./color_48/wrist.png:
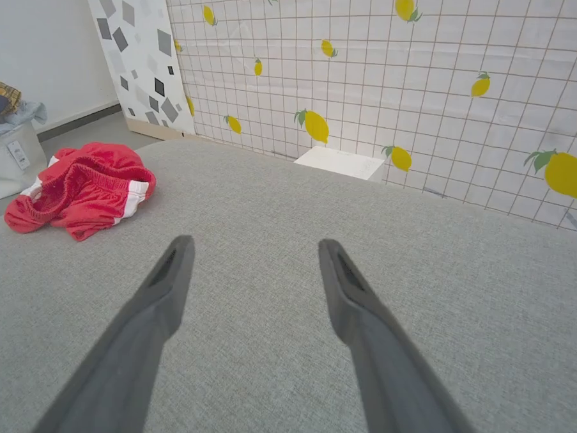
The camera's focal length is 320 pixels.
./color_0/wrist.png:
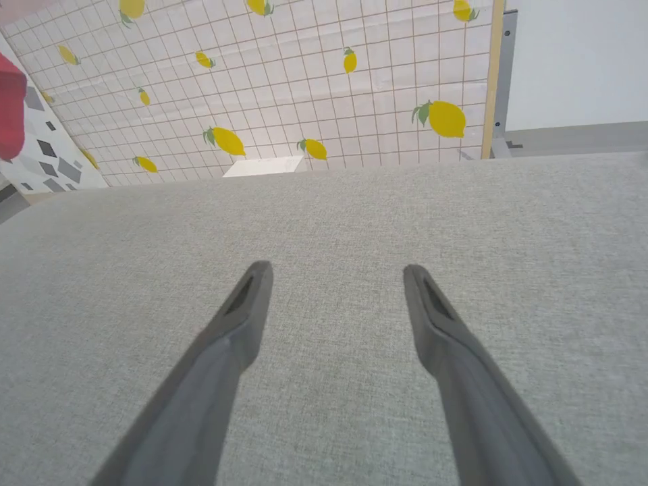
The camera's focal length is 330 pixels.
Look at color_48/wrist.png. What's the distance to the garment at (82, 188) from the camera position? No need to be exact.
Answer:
358 millimetres
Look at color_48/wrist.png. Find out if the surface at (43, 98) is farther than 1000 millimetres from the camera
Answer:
yes
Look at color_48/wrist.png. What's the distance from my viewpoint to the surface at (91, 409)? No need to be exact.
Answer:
52 millimetres
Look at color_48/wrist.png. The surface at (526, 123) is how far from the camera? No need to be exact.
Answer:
701 millimetres
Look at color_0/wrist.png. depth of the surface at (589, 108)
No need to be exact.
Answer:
823 millimetres
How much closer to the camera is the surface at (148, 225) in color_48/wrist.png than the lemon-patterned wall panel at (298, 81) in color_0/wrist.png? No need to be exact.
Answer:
457 millimetres
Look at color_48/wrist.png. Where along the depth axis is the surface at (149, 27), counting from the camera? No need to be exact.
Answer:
1122 millimetres
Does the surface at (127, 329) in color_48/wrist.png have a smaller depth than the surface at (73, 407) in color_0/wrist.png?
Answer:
yes
